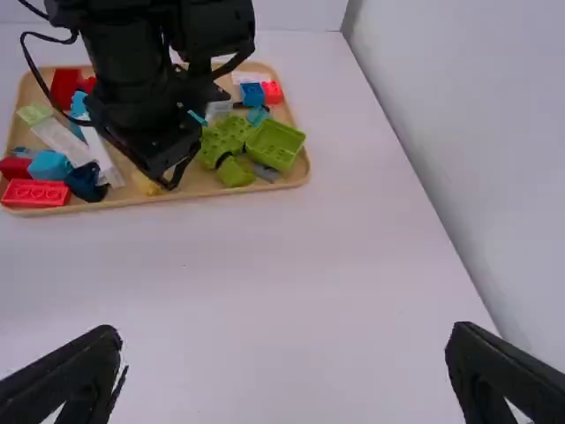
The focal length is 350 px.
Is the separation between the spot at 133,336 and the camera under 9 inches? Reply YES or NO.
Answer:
NO
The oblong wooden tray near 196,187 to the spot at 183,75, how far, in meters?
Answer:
Straight line: 0.150 meters.
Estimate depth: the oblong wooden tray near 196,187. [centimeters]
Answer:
It's roughly 44.6 centimeters from the lens.
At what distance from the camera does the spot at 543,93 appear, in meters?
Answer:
That's 0.356 meters.
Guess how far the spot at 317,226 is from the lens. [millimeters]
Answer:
It's roughly 445 millimeters from the lens.
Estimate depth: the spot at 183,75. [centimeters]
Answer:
Somewhere near 33.4 centimeters.
